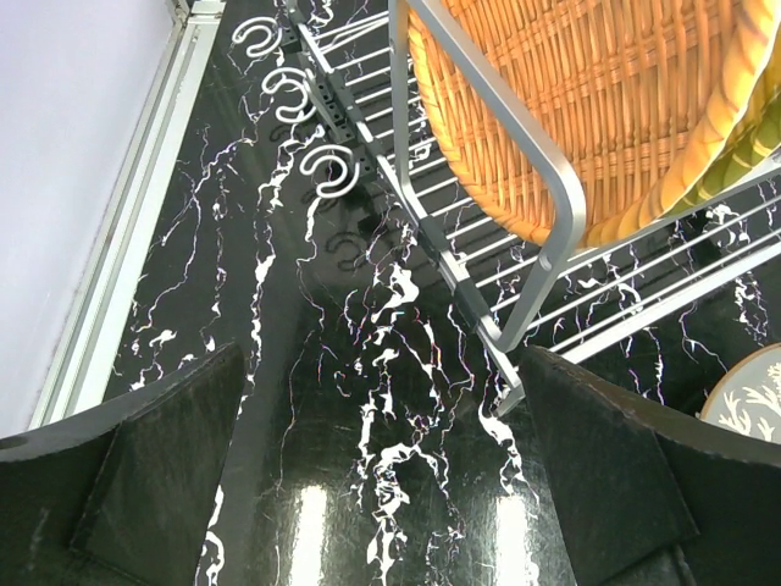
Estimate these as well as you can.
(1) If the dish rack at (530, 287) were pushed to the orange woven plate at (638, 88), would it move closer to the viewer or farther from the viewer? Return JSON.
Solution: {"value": "closer"}
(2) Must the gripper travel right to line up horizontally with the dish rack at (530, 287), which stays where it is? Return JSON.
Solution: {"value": true}
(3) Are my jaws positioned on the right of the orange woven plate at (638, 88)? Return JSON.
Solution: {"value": false}
